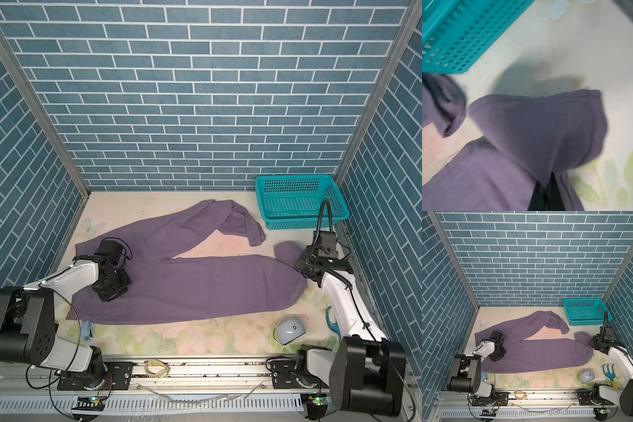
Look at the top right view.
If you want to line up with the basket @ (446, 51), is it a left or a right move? Easy: left.
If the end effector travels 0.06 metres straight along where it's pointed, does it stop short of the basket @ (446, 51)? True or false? true
